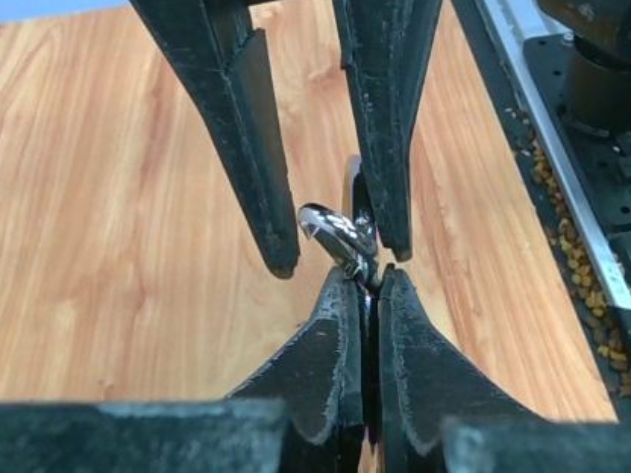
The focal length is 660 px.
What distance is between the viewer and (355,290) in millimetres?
127

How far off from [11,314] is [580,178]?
0.365m

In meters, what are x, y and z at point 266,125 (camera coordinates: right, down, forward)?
(-0.010, -0.025, 0.145)

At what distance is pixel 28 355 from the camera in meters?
0.396

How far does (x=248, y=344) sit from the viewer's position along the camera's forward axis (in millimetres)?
378

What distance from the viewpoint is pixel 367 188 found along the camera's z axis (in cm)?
14.2

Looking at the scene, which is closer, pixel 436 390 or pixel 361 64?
pixel 436 390

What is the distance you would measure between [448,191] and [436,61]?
0.143 metres

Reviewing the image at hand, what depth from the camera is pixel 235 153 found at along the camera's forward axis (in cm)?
13.3

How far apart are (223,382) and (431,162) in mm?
199

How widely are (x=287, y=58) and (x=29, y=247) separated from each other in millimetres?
246

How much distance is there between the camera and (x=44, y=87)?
566 millimetres

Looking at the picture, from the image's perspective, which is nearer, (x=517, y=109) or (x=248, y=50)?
(x=248, y=50)

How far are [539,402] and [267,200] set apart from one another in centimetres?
24.6

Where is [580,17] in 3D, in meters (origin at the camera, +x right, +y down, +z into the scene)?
(0.153, -0.127, 0.360)

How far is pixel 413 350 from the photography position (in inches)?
3.75

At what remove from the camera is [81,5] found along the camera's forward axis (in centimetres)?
70.0

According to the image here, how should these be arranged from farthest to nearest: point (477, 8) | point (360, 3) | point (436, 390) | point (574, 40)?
point (477, 8) > point (574, 40) > point (360, 3) > point (436, 390)

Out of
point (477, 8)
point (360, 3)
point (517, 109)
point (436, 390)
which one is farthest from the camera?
point (477, 8)

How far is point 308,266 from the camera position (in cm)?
40.6

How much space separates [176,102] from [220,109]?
416 millimetres

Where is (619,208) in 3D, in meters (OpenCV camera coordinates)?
(0.188, -0.017, 0.387)

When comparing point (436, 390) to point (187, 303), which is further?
point (187, 303)
